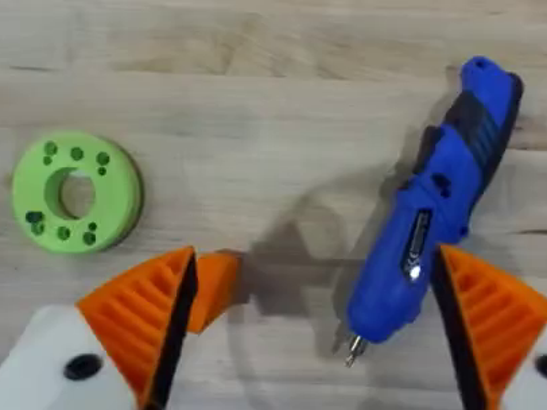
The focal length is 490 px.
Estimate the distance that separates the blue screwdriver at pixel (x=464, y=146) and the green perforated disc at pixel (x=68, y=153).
about 0.273 metres
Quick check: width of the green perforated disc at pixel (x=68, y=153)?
about 0.090 metres
